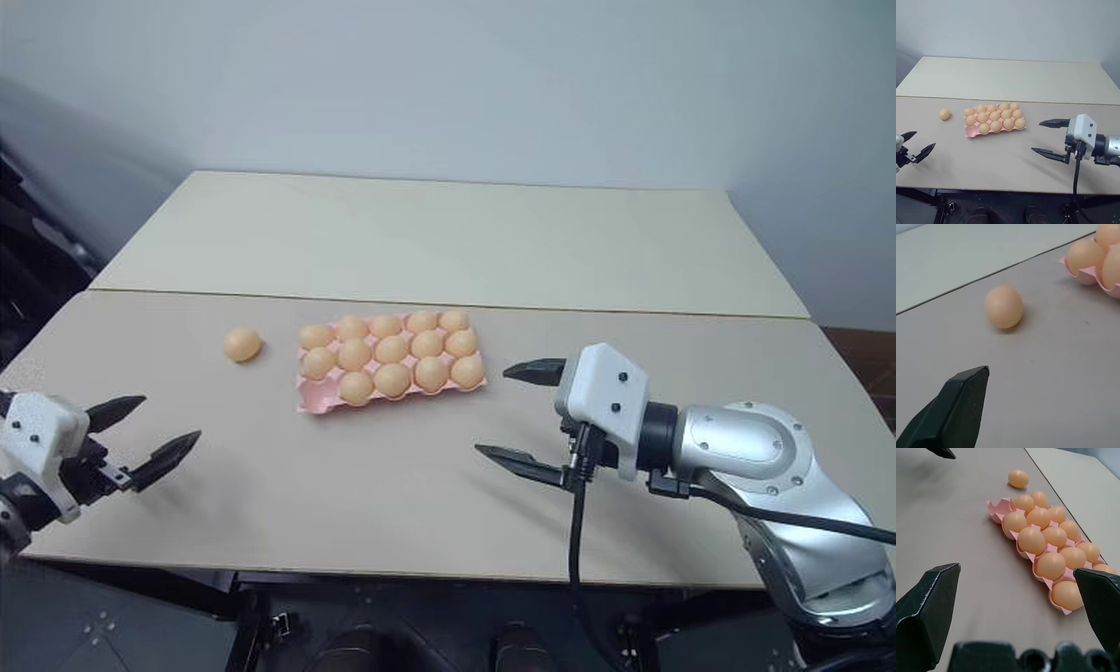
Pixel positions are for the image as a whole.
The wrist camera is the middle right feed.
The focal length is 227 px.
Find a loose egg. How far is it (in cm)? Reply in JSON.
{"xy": [1003, 307], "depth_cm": 20.6}
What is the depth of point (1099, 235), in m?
0.240
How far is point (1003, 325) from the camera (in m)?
0.215
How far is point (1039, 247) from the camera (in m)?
0.326
